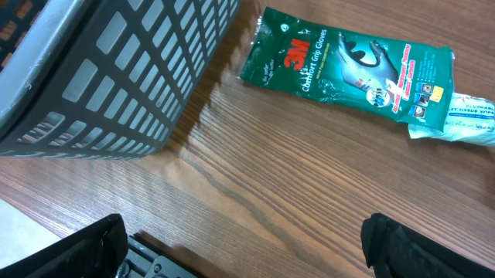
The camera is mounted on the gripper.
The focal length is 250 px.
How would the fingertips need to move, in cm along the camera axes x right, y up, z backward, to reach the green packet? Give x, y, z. (19.8, 12.7, -27.1)
